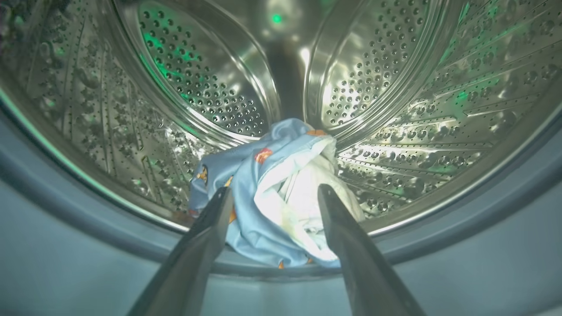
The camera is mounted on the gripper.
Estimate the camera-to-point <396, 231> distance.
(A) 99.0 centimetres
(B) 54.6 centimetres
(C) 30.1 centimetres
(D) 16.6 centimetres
(D)
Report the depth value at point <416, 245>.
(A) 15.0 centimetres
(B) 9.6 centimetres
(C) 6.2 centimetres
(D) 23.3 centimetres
(A)
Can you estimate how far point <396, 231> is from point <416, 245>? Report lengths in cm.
1.8 centimetres
